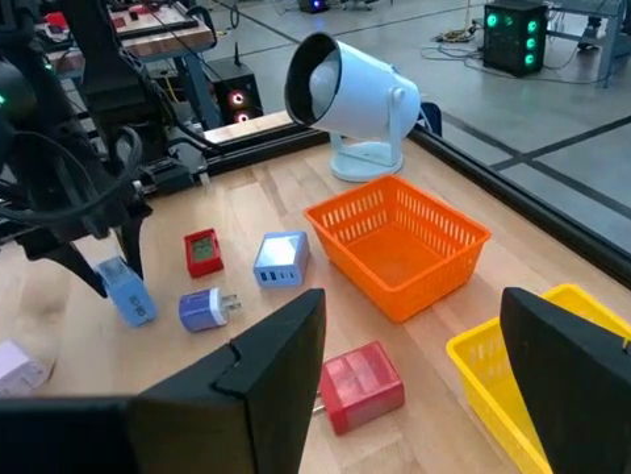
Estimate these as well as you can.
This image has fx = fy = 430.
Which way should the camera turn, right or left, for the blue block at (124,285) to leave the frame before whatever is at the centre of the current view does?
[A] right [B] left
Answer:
[A] right
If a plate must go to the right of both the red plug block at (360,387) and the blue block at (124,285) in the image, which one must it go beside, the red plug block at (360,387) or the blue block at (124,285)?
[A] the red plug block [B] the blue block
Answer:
[A] the red plug block
